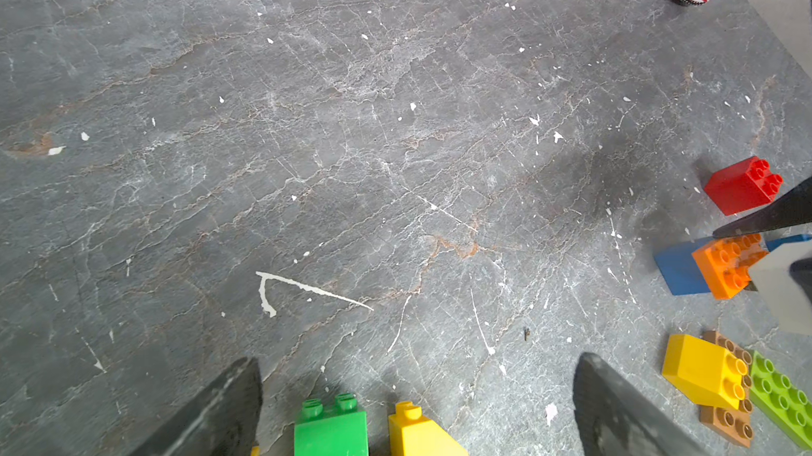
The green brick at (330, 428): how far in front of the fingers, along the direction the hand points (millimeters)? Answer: 28
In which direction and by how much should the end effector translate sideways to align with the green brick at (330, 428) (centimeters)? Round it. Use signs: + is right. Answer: -4
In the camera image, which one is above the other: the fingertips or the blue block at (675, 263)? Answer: the blue block at (675, 263)
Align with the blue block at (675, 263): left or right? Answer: right
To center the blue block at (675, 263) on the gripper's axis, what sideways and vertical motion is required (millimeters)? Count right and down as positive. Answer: 201, 85
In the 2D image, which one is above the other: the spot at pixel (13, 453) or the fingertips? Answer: the fingertips
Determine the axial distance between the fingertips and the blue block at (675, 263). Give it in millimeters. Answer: 151
